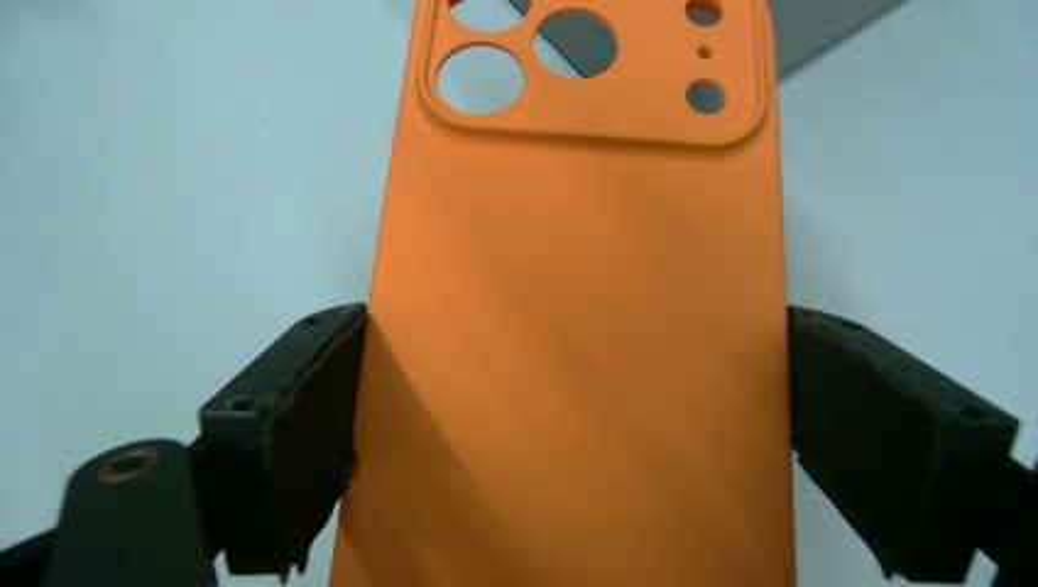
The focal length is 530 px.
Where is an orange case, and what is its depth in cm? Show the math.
Position in the image: (574, 402)
Opposite edges: (373, 293), (784, 293)
Size in pixels = 784 - 373 = 411 px
Real size ≈ 6.4 cm
Distance from the camera = focal length * real size / size in pixels = 530 * 6.4 / 411 = 8.3 cm
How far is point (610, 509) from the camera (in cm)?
7.6
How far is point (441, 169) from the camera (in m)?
0.087
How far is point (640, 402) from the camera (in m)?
0.079
